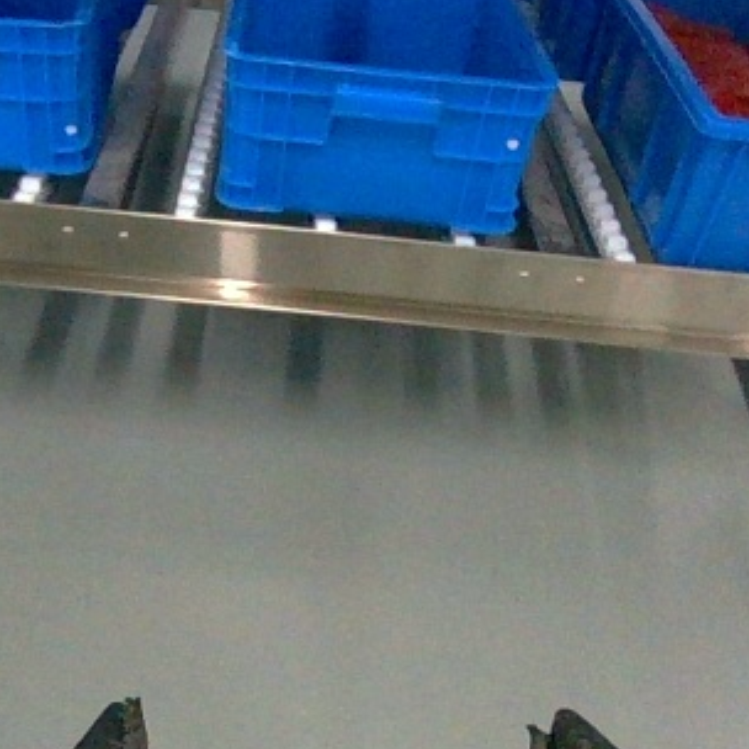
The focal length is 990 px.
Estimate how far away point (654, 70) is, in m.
1.078
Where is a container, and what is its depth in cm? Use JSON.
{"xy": [336, 117], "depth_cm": 96.8}
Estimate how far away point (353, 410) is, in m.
1.333
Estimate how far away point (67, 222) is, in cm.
99.4
